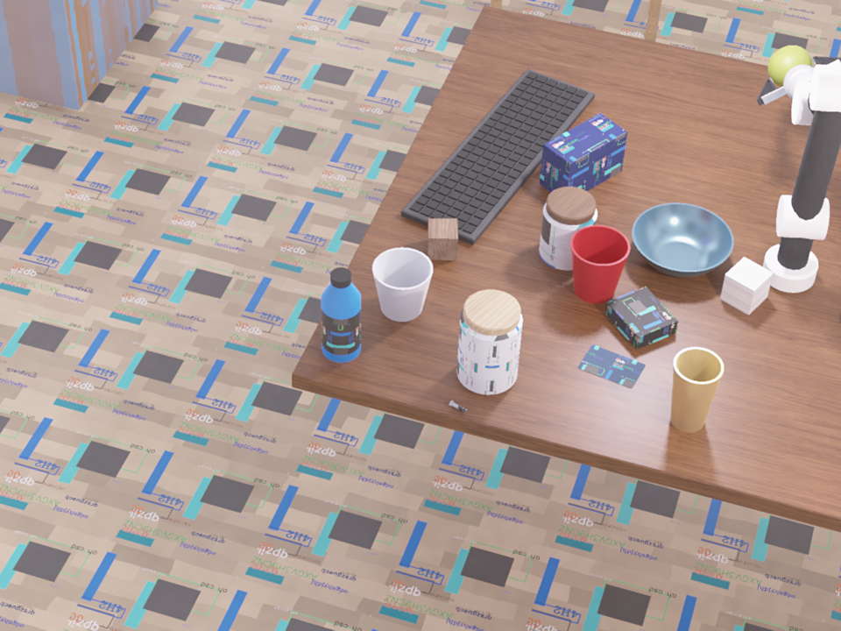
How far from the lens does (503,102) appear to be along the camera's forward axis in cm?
291.3

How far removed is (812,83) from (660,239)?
40.6 centimetres

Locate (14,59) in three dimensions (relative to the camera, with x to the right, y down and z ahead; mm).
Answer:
(-923, -583, 3924)

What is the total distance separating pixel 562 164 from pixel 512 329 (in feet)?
1.412

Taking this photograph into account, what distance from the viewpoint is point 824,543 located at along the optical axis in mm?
3155

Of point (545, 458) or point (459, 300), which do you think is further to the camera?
point (545, 458)

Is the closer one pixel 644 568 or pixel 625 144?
pixel 625 144

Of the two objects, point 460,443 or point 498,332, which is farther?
point 460,443

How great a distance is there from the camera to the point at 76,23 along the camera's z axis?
3849 millimetres

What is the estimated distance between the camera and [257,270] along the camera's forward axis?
11.877 feet

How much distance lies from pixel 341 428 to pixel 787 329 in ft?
3.405

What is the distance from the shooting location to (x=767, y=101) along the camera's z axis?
268.3 centimetres

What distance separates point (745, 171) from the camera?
2831 mm

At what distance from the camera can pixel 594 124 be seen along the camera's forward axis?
9.095 feet

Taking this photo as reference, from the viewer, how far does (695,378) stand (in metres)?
2.420

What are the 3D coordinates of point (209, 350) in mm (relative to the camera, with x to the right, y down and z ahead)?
(-422, 69, 3455)

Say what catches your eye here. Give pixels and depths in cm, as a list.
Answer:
- card (611,366): 251.2 cm
- jar (564,223): 258.4 cm

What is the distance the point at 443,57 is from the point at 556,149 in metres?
1.484
